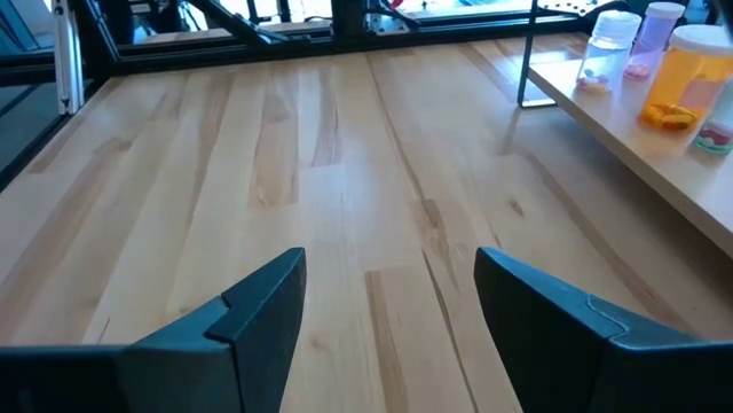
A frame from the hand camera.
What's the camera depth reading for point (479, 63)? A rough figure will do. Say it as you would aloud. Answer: five hundred three millimetres
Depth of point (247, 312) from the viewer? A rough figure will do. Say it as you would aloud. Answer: sixty-seven millimetres
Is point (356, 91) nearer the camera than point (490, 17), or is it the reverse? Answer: point (356, 91)
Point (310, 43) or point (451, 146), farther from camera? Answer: point (310, 43)
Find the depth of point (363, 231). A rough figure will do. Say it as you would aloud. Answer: two hundred eighty-three millimetres
